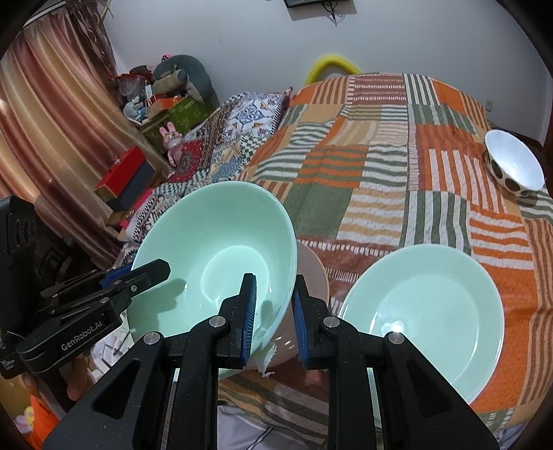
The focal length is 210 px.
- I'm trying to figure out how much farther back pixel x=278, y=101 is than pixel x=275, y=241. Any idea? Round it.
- 20 inches
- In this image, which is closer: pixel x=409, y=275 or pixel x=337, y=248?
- pixel x=409, y=275
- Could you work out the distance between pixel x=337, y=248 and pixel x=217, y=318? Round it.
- 8 inches
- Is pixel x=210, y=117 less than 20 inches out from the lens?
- no
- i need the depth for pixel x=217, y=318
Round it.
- 3 inches
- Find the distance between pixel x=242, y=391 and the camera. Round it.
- 7 inches
